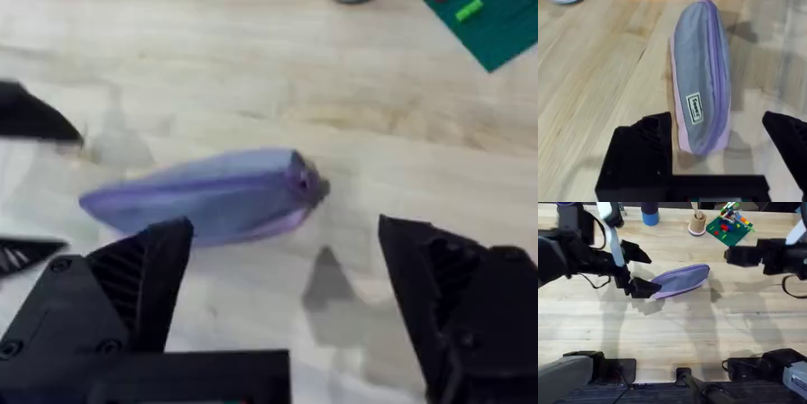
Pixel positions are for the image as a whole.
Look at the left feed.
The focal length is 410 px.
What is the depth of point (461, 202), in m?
0.366
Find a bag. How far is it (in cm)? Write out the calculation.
Position in the image: (204, 208)
Edges: (109, 225), (319, 178)
Apparent size = sqrt((319 - 109)**2 + (225 - 178)**2) = 215 px
Actual size ~ 20.5 cm
Depth = focal length * actual size / apparent size = 410 * 20.5 / 215 = 39.1 cm
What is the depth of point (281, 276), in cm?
39.9
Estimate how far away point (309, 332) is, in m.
0.381
